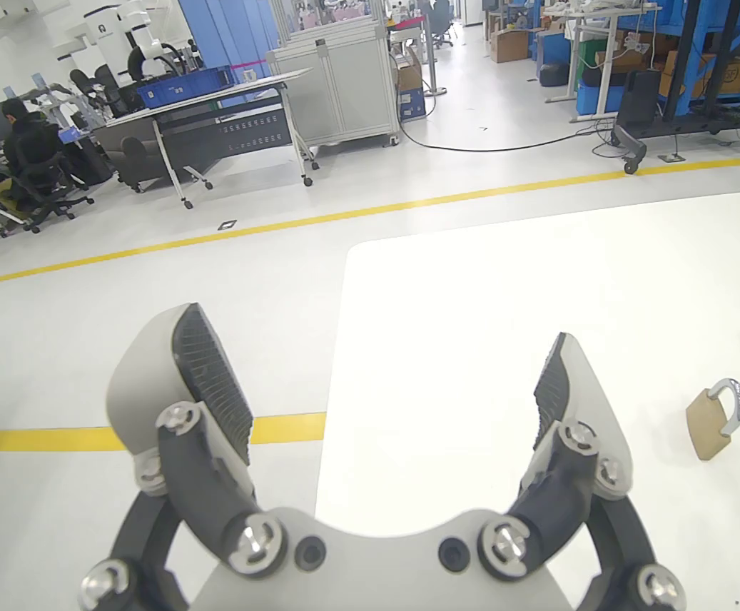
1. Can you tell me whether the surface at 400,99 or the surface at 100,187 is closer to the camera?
surface at 400,99
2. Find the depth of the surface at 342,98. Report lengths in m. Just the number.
2.80
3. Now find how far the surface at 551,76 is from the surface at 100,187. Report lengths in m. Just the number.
5.22
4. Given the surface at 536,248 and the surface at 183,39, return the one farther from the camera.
surface at 183,39
